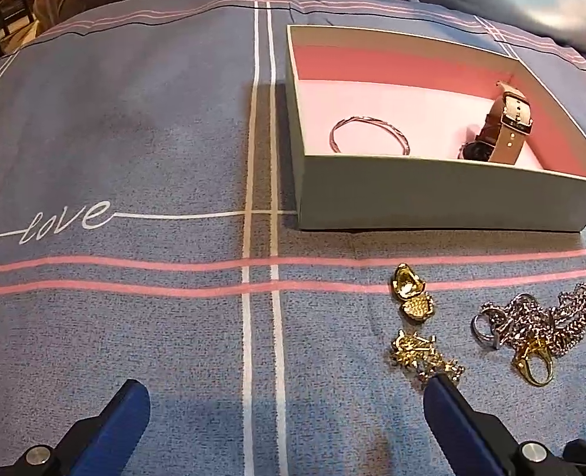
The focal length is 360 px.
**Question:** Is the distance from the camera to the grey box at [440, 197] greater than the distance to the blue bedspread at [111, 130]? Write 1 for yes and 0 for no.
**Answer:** 0

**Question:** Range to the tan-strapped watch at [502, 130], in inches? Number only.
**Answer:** 6.9

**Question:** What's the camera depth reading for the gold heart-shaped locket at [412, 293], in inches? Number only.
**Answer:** 6.4

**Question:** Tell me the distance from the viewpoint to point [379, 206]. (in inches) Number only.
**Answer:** 6.6

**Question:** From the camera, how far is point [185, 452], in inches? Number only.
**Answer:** 4.6

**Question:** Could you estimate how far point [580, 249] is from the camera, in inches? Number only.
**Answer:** 7.3

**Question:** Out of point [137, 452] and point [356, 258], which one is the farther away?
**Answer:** point [356, 258]

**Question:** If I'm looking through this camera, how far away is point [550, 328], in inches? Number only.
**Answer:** 6.1

